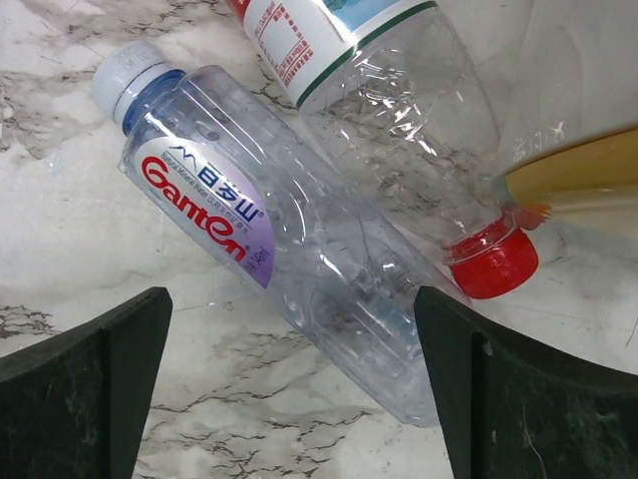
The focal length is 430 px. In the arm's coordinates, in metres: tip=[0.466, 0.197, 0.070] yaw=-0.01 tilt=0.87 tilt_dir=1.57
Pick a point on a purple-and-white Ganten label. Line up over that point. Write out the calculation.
Purple-and-white Ganten label: pixel (213, 214)
Spot straight below the gripper: (291, 291)
Gap right in the picture: about -0.026 m
Gap up in the picture: about 0.029 m
Picture right, in the arm's axes = (cos(yaw), sin(yaw)) = (cos(-0.01), sin(-0.01)) = (1.000, -0.010)
Picture up, in the arm's axes = (-sin(yaw), cos(yaw)) = (0.010, 1.000)
Move = gap right * picture right + gap up * picture up = -0.026 * (1.000, -0.010) + 0.029 * (0.010, 1.000) = (-0.026, 0.029) m
New position = tip + move = (0.466, 0.197) + (-0.026, 0.029) = (0.440, 0.226) m
Distance to move = sqrt((-0.026)^2 + 0.029^2) = 0.039 m
Already lined up (within 0.02 m)? 0.039 >= 0.02, so no
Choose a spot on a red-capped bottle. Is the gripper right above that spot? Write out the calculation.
Red-capped bottle: pixel (383, 111)
Spot straight below the gripper: (291, 291)
Gap right in the picture: about 0.040 m
Gap up in the picture: about 0.077 m
Picture right, in the arm's axes = (cos(yaw), sin(yaw)) = (cos(-0.01), sin(-0.01)) = (1.000, -0.010)
Picture up, in the arm's axes = (-sin(yaw), cos(yaw)) = (0.010, 1.000)
Move = gap right * picture right + gap up * picture up = 0.040 * (1.000, -0.010) + 0.077 * (0.010, 1.000) = (0.041, 0.077) m
New position = tip + move = (0.466, 0.197) + (0.041, 0.077) = (0.507, 0.274) m
Distance to move = sqrt(0.041^2 + 0.077^2) = 0.087 m
Lined up (within 0.02 m)? 0.087 >= 0.02, so no
